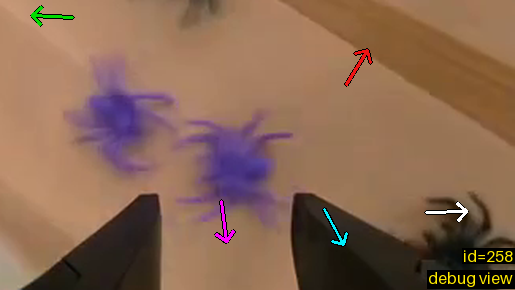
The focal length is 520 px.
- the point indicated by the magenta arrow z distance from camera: 0.139 metres
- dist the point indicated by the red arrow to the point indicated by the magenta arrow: 0.061 metres
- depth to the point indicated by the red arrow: 0.121 metres
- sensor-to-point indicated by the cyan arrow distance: 0.083 metres
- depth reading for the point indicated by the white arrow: 0.122 metres
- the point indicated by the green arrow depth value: 0.142 metres
